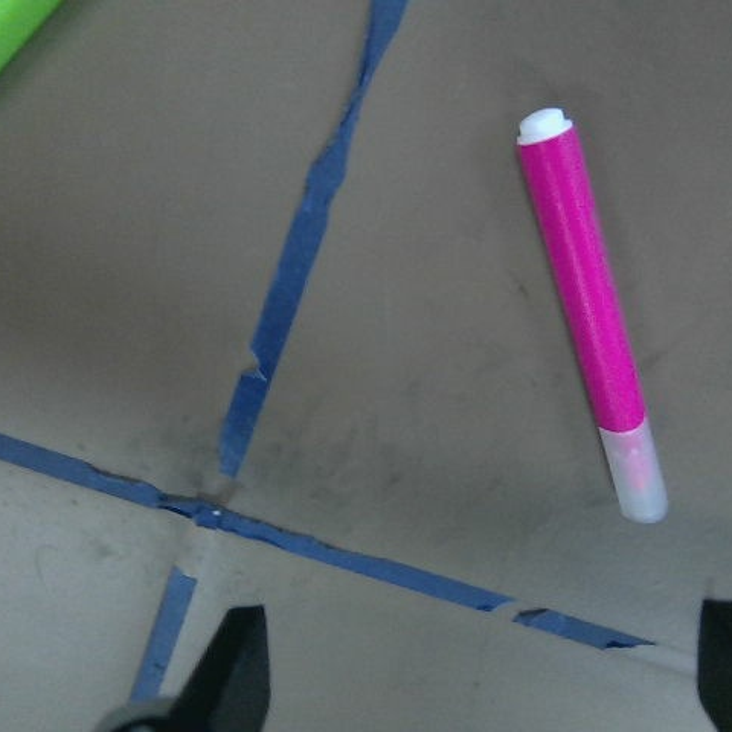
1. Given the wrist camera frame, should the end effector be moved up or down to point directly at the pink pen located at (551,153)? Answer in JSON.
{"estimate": "up"}
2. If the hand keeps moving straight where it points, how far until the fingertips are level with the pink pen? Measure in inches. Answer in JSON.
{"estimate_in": 1.5}
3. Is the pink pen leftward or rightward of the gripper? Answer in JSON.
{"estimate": "right"}
